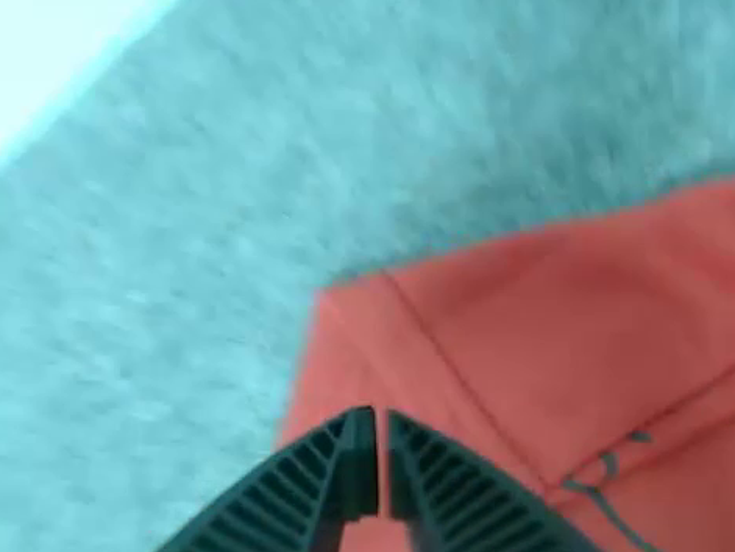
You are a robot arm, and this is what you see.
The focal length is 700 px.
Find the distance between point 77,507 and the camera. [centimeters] 23.0
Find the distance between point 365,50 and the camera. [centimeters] 22.7
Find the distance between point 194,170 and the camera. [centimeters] 24.1
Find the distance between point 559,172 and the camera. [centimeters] 19.5
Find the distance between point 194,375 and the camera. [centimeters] 22.5
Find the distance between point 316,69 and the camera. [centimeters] 23.2
